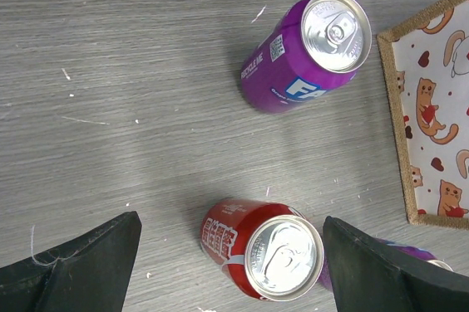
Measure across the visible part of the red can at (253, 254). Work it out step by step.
Actual size ≈ 6.0 cm
Edge pixels: (230, 278), (297, 211)
Size in the image = √((297 - 230)² + (278 - 211)²) = 95 px
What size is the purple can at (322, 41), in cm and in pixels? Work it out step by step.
Actual size ≈ 11.8 cm
Edge pixels: (263, 111), (356, 2)
Size in the image = √((356 - 263)² + (111 - 2)²) = 143 px
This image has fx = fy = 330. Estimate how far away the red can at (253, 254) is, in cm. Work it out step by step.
Distance from the camera = focal length · actual size / size in the image = 330 · 6.0 / 95 = 20.8 cm
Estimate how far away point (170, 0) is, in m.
0.291
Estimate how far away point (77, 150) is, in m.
0.270
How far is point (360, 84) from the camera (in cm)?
35.2
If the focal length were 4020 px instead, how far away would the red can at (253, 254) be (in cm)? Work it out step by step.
Distance from the camera = focal length · actual size / size in the image = 4020 · 6.0 / 95 = 253.9 cm
